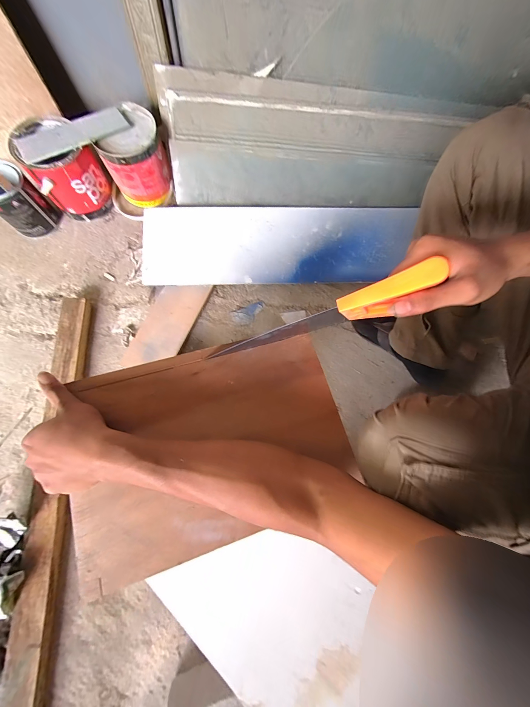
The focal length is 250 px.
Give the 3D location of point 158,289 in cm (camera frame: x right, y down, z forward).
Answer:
(-27.5, -16.4, 65.5)

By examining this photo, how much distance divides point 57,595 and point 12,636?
0.078 m

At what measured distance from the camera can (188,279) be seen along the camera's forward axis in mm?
649

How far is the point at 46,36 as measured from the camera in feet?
1.781

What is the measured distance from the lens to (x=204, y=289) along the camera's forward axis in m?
0.653

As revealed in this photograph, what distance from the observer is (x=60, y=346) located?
0.573m

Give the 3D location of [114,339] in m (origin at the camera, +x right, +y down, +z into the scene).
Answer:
(-0.370, -0.035, 0.623)

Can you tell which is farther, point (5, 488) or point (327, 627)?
point (5, 488)

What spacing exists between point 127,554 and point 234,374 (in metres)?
0.235

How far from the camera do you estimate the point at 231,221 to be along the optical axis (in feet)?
2.231

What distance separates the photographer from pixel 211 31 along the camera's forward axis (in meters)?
0.526

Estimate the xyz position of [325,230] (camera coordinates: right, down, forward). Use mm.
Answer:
(171, -348, 715)

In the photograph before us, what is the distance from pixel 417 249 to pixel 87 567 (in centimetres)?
47.5

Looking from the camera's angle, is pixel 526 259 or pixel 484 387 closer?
pixel 526 259

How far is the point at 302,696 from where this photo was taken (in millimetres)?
277

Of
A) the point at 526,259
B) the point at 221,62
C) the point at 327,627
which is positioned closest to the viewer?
the point at 526,259

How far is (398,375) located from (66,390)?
69.8 cm

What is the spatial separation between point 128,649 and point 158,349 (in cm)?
58.5

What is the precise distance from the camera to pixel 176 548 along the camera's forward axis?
0.940ft

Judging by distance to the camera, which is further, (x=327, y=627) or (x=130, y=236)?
(x=130, y=236)

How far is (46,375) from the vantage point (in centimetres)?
31.2

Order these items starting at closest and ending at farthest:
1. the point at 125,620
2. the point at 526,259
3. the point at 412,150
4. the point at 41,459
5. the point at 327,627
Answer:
the point at 526,259, the point at 41,459, the point at 327,627, the point at 125,620, the point at 412,150

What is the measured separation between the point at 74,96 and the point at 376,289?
92.5 cm
